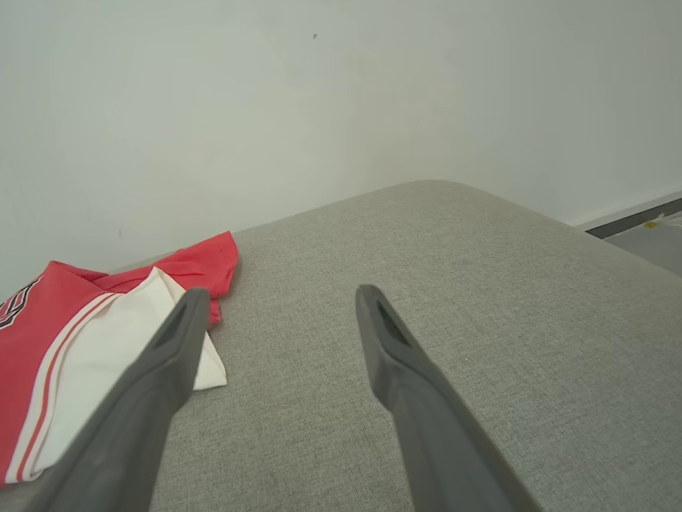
Can you estimate how far point (354, 383) is from the pale wall @ (264, 100)? Use a full sentence.
The straight-line distance between the pale wall @ (264, 100) and point (354, 383) is 48.3 cm.
Is point (354, 383) set back farther from the camera than point (45, 136)? True or false?
false
Let me know the depth of point (546, 403). Use a full sentence.
The depth at point (546, 403) is 20.0 cm.
